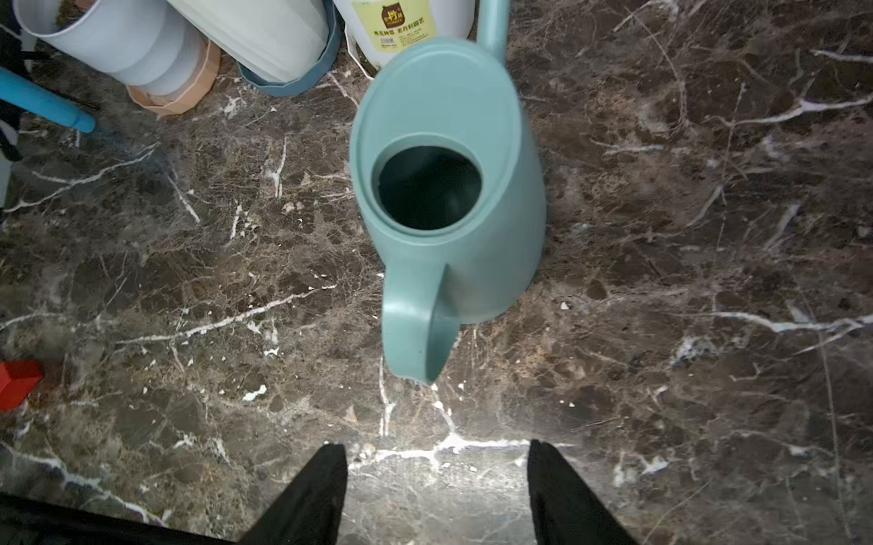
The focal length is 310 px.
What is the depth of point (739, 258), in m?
0.250
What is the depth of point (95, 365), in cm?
37.9
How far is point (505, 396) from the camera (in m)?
0.274
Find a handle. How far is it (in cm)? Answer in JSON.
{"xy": [419, 322], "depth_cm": 14.5}
